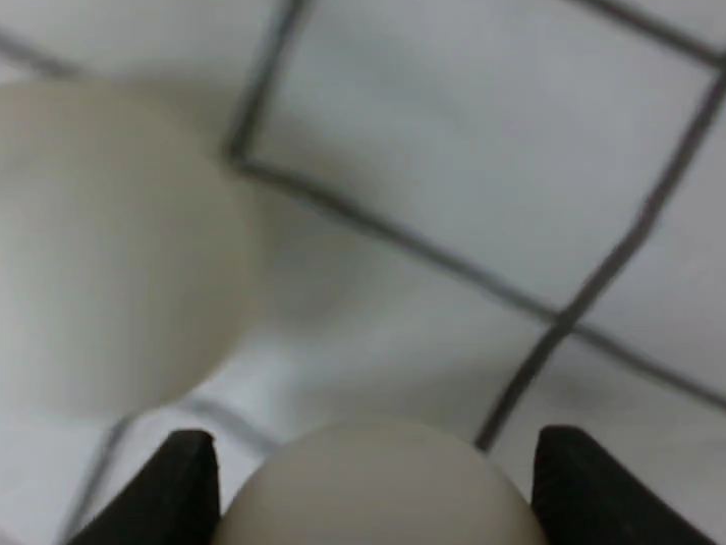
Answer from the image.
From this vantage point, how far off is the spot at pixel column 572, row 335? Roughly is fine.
~124 mm.
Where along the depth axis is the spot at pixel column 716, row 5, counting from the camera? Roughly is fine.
~106 mm.
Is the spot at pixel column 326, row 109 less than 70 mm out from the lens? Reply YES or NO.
NO.
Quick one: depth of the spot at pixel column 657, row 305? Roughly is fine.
~122 mm.
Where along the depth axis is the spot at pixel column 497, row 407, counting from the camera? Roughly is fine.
~130 mm.
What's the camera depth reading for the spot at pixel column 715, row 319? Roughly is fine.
~122 mm.
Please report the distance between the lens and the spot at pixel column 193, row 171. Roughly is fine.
~117 mm.
